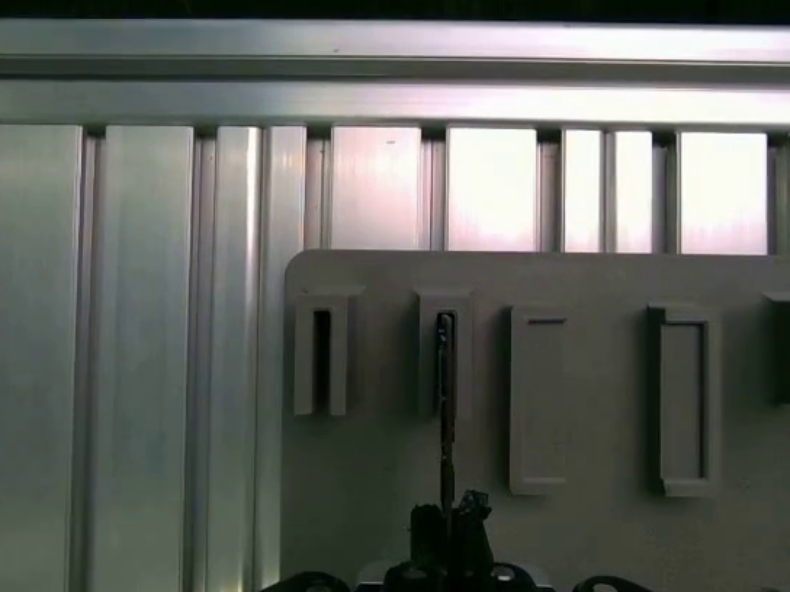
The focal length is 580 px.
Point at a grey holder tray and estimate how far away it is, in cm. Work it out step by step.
Location: (660, 431)
Opposite edges: (572, 584), (577, 256)
Span in pixels = √((577 − 572)² + (584 − 256)²) = 328 px
Actual span ≈ 10.8 cm
Depth = focal length × actual span ÷ span in pixels = 580 × 10.8 ÷ 328 = 19.1 cm
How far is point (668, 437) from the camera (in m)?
0.178
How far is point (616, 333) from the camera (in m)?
0.188
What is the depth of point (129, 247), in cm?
19.8
